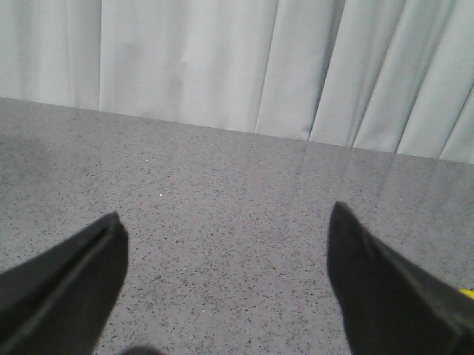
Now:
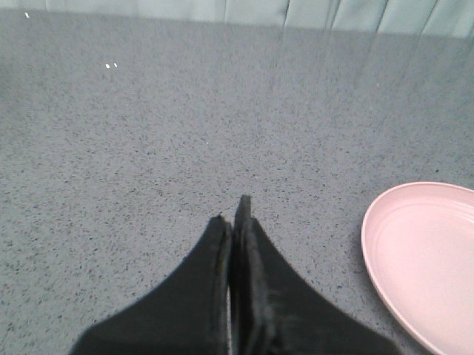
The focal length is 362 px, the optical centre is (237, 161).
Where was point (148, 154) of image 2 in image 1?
[176, 243]
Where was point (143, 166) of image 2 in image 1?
[170, 254]
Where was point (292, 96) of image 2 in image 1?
[317, 201]
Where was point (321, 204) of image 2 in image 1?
hidden
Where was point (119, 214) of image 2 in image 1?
[142, 301]
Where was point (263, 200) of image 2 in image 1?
[291, 301]
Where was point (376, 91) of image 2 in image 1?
[400, 205]
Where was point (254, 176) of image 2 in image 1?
[281, 275]
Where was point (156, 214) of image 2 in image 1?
[179, 305]
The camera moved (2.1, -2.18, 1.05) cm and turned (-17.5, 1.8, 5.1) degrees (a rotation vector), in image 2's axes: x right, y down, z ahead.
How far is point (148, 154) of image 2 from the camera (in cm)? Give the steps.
Same point in image 1: (176, 243)
Lens distortion: small
With the camera's turn undone = (176, 243) rotated by (17.5, -1.8, -5.1) degrees = (168, 137)
Shift in x = 168 - 148 = 20 px
Pixels from centre = 168 - 237 = -69 px
Depth = (focal length * move right - pixels from centre * move ahead) / shift = (362 * 2.1 - (-69) * 1.05) / 20 = (760.2 - (-72.45)) / 20 = 832.65 / 20 = 41.6 cm
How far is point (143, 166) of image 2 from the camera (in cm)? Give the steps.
Same point in image 1: (170, 254)
Lens distortion: small
With the camera's turn undone = (170, 254) rotated by (17.5, -1.8, -5.1) degrees = (164, 148)
Shift in x = 164 - 143 = 21 px
Pixels from centre = 164 - 237 = -73 px
Depth = (focal length * move right - pixels from centre * move ahead) / shift = (362 * 2.1 - (-73) * 1.05) / 21 = (760.2 - (-76.65)) / 21 = 836.85 / 21 = 39.9 cm
